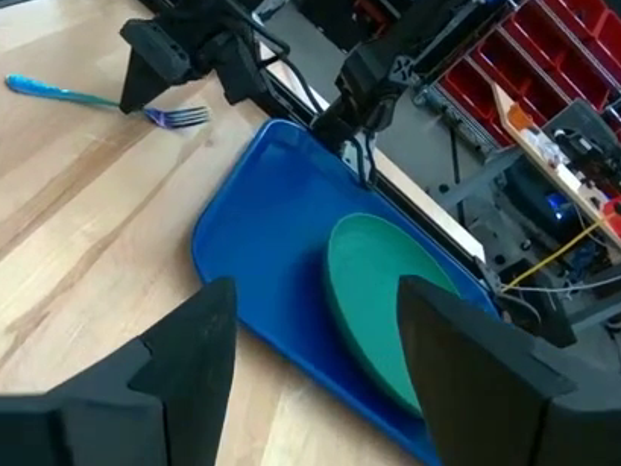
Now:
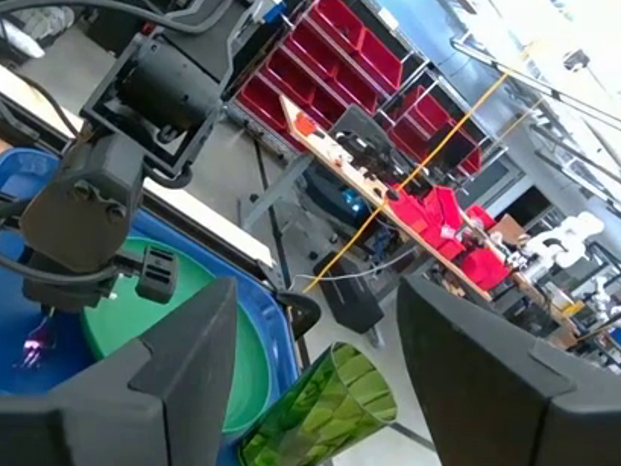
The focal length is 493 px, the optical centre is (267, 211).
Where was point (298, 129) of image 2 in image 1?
[510, 122]
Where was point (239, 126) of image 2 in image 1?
[436, 112]
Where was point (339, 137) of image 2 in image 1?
[558, 135]
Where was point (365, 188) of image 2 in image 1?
[580, 196]
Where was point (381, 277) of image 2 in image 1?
[577, 298]
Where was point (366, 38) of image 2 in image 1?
[608, 22]
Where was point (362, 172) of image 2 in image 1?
[579, 177]
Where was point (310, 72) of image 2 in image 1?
[529, 58]
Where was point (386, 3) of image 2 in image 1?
out of view
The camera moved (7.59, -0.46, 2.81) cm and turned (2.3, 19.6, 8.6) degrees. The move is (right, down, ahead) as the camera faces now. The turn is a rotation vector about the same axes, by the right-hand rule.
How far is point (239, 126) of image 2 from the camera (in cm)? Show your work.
Same point in image 1: (436, 112)
Lens distortion: small
With the camera's turn undone = (436, 112) rotated by (-2.3, -19.6, -8.6) degrees = (247, 126)
Parallax in x = 247 - 239 = 8 px, too small to triangulate
Depth by eye ~ 440.6 cm
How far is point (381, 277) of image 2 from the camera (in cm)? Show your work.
Same point in image 1: (577, 298)
Lens distortion: small
With the camera's turn undone = (577, 298) rotated by (-2.3, -19.6, -8.6) degrees = (388, 276)
Parallax in x = 388 - 381 = 7 px, too small to triangulate
Depth by eye ~ 357.9 cm
